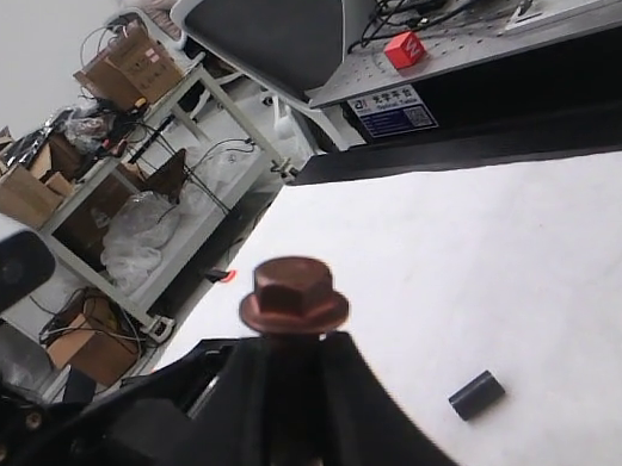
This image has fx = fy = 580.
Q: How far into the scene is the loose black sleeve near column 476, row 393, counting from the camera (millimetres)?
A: 399
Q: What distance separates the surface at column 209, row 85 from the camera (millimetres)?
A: 2696
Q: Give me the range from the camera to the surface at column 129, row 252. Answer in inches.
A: 111.8
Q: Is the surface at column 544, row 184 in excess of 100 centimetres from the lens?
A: No.
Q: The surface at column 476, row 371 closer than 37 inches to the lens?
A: Yes.
